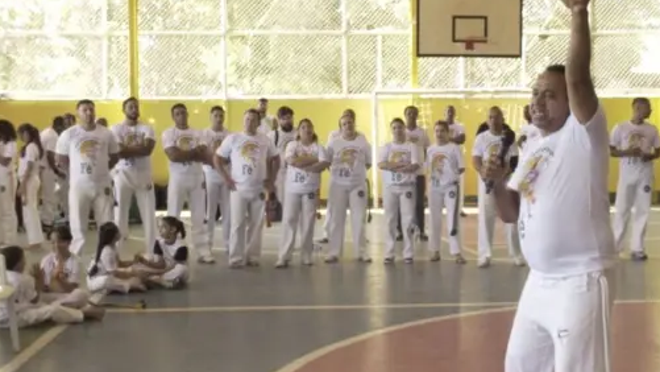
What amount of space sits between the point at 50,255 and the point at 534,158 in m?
6.49

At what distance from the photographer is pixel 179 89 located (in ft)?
76.5

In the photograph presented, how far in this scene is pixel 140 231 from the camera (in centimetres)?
1795

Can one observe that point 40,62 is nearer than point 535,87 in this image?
No

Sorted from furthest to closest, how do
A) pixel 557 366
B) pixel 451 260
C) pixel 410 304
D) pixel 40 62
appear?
pixel 40 62, pixel 451 260, pixel 410 304, pixel 557 366

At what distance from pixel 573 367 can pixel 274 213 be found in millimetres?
14759

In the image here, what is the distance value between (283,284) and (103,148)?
116 inches

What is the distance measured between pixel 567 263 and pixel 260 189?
9.36 m

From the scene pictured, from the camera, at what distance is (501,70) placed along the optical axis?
23.4m

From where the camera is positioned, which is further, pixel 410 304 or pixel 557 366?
pixel 410 304

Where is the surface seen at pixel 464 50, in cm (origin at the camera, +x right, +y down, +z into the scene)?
(268, -269, 2082)

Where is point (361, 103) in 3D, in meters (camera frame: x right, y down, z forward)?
(0.71, -1.84, 23.48)

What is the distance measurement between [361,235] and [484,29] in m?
8.34

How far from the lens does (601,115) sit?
14.3 ft

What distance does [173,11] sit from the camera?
23.2 metres

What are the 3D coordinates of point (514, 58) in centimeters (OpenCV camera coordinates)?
(403, -278, 2281)

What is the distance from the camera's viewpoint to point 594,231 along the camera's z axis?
4.43 meters

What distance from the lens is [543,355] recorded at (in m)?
4.54

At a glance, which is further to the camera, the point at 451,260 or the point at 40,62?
the point at 40,62

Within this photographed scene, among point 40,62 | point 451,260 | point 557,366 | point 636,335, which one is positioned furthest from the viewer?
point 40,62

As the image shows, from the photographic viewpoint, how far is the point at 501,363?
7.92 meters

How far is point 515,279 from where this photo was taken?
1229 cm

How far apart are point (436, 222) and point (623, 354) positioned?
6117 mm
